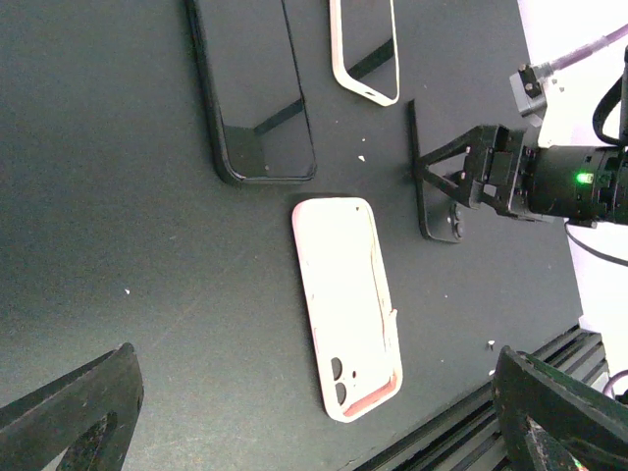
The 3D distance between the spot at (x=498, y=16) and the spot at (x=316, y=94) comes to 47.9 cm.
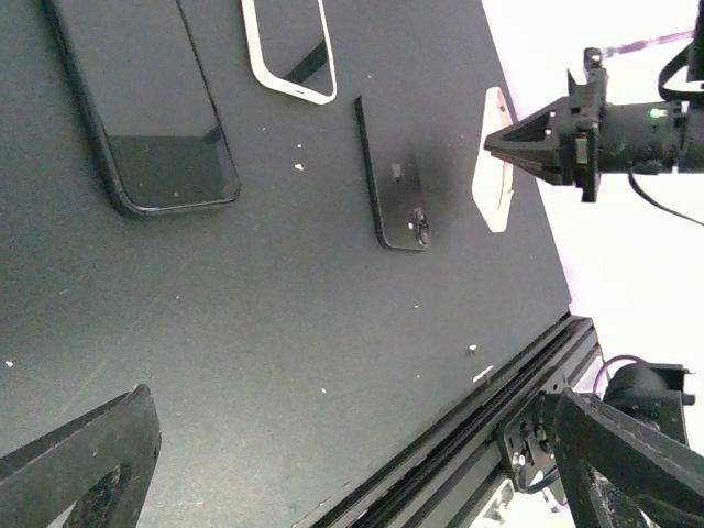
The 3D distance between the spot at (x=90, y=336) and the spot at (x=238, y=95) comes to 18.0 cm.
